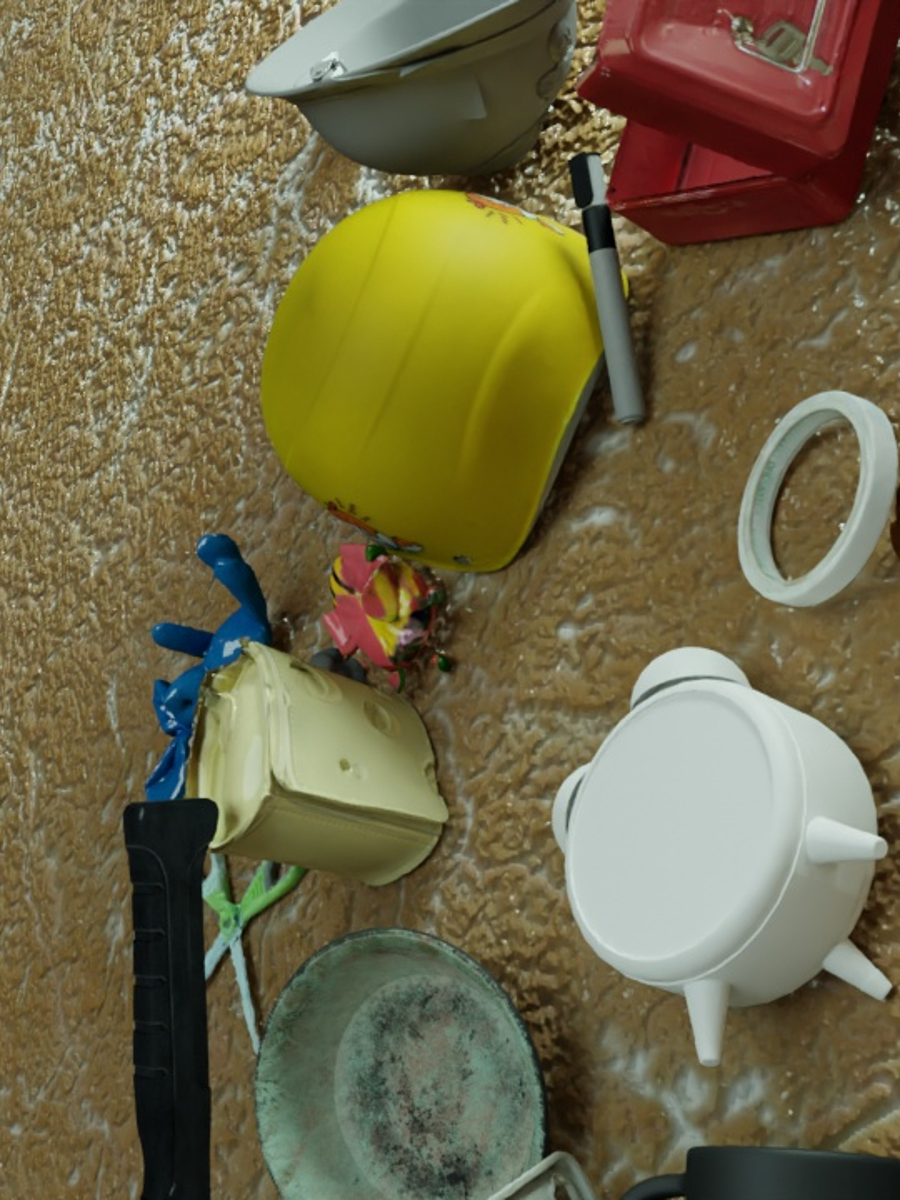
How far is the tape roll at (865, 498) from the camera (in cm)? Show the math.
Edge pixels: (857, 396), (778, 603)
Physical span parallel to the image plane ≈ 9.5 cm
Span in pixels = √((857 − 778)² + (603 − 396)²) = 222 px
Focal length ≈ 1530 px
Depth = focal length × physical span / span in pixels = 1530 × 9.5 / 222 = 65.5 cm
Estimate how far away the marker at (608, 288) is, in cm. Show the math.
Edge pixels: (584, 153), (630, 424)
Physical span parallel to the image plane ≈ 14.1 cm
Span in pixels = √((630 − 584)² + (424 − 153)²) = 275 px
Depth = focal length × physical span / span in pixels = 1530 × 14.1 / 275 = 78.4 cm
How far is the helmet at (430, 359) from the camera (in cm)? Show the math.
Edge pixels: (498, 200), (358, 528)
Physical span parallel to the image plane ≈ 19.8 cm
Span in pixels = √((498 − 358)² + (528 − 200)²) = 357 px
Depth = focal length × physical span / span in pixels = 1530 × 19.8 / 357 = 84.9 cm
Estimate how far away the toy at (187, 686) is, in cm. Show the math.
Edge pixels: (258, 581), (145, 796)
Physical span parallel to the image plane ≈ 15.5 cm
Span in pixels = √((258 − 145)² + (796 − 581)²) = 243 px
Depth = focal length × physical span / span in pixels = 1530 × 15.5 / 243 = 97.6 cm
